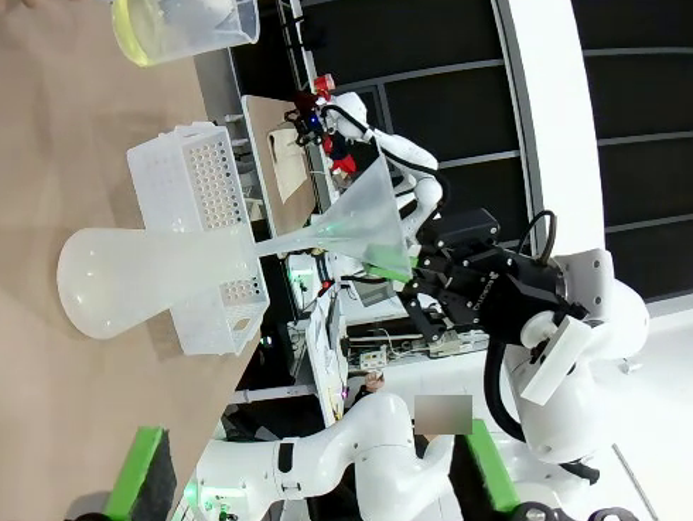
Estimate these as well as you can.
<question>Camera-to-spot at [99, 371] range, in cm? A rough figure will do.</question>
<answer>43 cm</answer>
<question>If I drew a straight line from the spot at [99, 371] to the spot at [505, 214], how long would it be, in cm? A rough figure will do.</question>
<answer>455 cm</answer>
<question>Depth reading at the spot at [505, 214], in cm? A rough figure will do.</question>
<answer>462 cm</answer>
